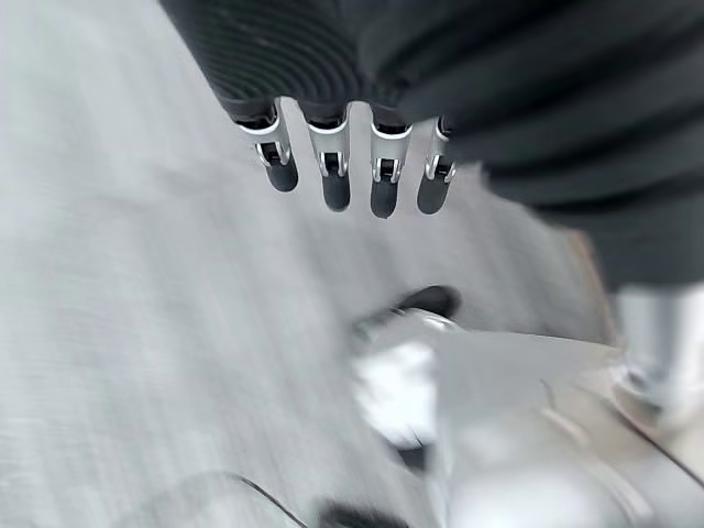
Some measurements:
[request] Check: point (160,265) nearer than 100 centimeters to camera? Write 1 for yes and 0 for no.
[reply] 1
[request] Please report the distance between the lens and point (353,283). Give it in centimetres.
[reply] Approximately 61.7 centimeters
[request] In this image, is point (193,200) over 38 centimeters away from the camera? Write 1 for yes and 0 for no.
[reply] 1
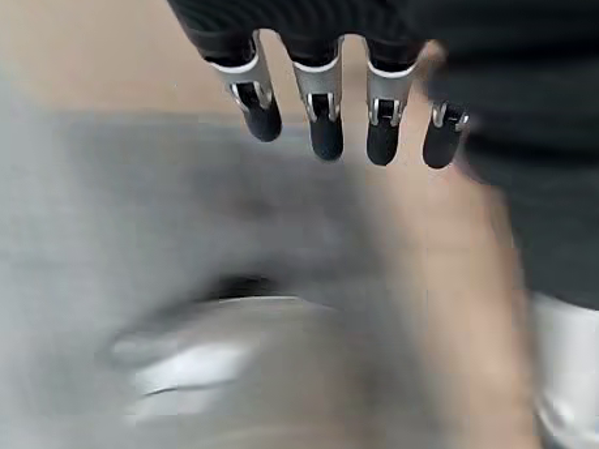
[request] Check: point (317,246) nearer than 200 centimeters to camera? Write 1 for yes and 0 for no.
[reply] 1
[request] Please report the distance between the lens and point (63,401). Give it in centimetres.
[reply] Approximately 53.9 centimeters
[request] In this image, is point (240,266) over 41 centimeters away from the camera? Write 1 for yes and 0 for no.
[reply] 1
